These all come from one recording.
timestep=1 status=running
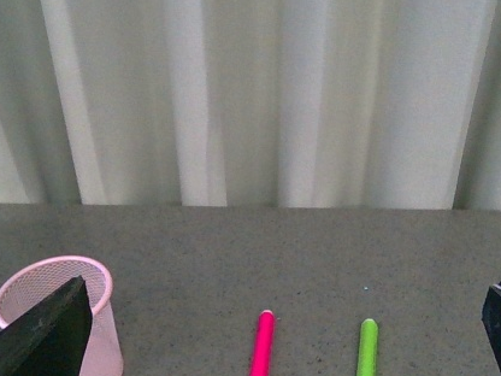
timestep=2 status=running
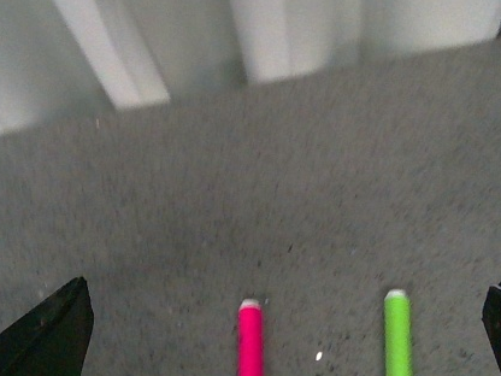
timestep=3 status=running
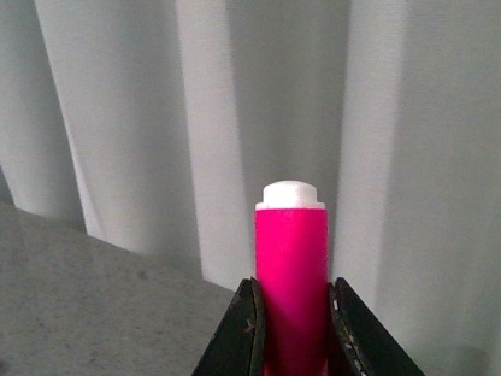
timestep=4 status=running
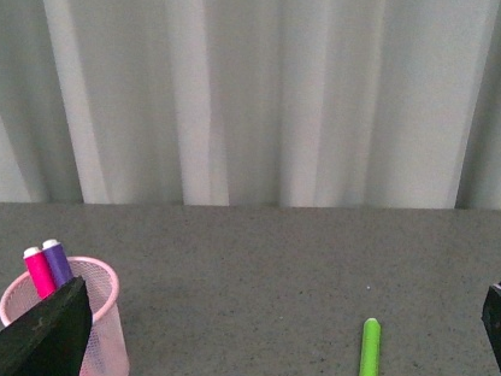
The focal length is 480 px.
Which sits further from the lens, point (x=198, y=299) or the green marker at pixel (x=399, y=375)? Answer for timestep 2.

Point (x=198, y=299) lies farther out.

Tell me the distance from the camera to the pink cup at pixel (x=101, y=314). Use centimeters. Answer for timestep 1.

About 34.2 centimetres from the camera.

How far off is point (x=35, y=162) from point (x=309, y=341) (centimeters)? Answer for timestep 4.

Best guess: 46.0 centimetres.

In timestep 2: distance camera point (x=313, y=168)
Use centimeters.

Approximately 39.7 centimetres.

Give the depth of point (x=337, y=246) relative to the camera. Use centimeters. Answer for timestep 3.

That's 38.9 centimetres.

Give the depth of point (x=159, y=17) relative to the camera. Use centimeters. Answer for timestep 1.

It's 58.9 centimetres away.

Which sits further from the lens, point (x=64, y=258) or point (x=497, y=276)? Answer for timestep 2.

Point (x=64, y=258) lies farther out.

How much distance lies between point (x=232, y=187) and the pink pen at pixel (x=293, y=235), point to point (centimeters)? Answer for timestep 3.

I get 32.2 centimetres.

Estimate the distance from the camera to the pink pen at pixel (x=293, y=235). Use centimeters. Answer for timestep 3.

Roughly 9.2 centimetres.

